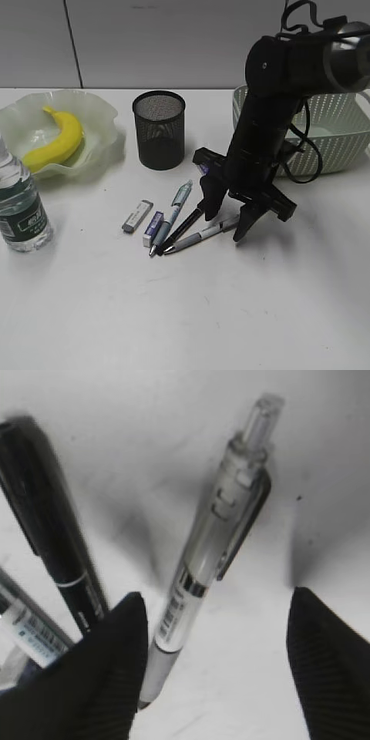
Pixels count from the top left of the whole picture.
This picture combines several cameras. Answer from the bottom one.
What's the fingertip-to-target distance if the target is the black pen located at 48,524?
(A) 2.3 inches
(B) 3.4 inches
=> A
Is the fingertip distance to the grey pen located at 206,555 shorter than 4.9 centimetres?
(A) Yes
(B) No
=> A
